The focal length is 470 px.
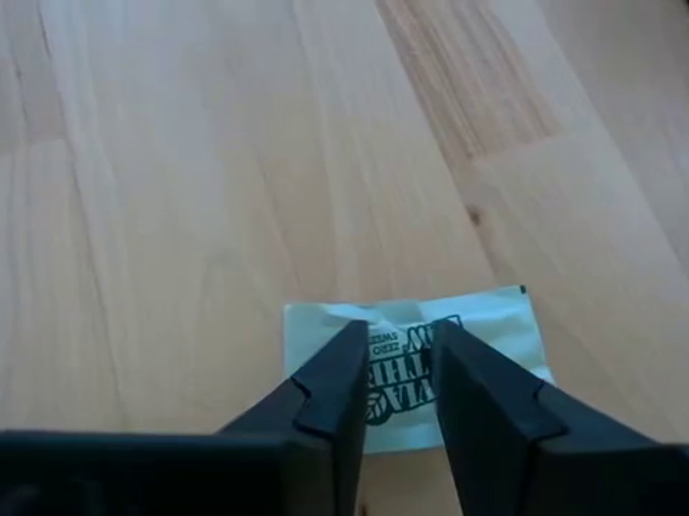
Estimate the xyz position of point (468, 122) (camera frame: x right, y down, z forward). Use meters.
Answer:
(0.031, -0.033, 0.115)

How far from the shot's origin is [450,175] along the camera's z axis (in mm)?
111

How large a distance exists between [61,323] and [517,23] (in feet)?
0.44

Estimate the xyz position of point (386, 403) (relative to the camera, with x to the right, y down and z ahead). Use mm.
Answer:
(8, 29, 92)

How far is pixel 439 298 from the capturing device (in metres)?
0.10

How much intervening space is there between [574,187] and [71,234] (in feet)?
0.39

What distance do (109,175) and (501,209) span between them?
0.09 m

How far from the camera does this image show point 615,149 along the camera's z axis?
0.372 ft

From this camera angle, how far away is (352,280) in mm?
104

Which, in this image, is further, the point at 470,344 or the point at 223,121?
the point at 223,121

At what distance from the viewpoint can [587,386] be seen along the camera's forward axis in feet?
0.33

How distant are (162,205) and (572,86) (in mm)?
105

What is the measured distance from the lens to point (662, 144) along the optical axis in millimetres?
114

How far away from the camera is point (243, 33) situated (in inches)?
4.73

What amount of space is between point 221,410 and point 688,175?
0.12 meters

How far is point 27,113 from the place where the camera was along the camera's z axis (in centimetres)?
11.4

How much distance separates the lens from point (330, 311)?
9.9 cm

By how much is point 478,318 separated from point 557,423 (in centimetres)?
3.7

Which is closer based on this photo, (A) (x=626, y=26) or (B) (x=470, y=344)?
(B) (x=470, y=344)

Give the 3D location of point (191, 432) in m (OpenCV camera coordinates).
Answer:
(-0.032, 0.037, 0.097)

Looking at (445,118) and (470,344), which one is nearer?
(470,344)
